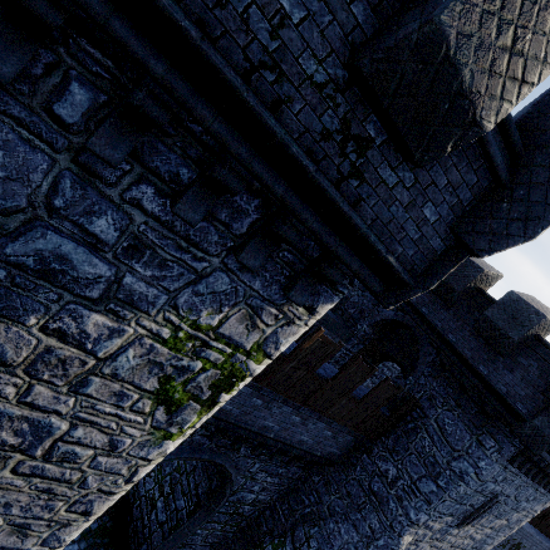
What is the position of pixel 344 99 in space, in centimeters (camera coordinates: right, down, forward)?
(65, -165, 364)

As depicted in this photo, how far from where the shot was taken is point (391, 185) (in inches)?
175

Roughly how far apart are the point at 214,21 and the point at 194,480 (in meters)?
16.7

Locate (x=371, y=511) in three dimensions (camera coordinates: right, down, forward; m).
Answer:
(3.19, 7.80, 14.21)

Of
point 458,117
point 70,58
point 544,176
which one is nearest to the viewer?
point 70,58

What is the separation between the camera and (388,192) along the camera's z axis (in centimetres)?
449

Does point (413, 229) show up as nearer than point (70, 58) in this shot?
No

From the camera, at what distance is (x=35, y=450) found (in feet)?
18.3

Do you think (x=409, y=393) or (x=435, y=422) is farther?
(x=409, y=393)

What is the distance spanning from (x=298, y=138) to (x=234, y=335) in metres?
2.99

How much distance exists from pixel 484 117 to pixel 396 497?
536 inches

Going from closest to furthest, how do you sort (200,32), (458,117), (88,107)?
(200,32), (88,107), (458,117)

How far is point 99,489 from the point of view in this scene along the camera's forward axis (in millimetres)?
6590

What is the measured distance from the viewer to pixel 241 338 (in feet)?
18.8

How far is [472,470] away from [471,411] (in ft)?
5.61

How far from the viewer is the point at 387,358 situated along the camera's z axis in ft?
57.6

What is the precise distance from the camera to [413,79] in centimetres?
333

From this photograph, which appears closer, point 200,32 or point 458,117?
point 200,32

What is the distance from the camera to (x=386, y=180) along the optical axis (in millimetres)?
4370

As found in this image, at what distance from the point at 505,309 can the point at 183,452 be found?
11.1 metres

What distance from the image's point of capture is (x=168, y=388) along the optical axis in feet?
19.1

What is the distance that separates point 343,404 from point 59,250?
1066 centimetres

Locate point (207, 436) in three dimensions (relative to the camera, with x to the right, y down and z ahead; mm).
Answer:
(-2021, 4766, 12515)
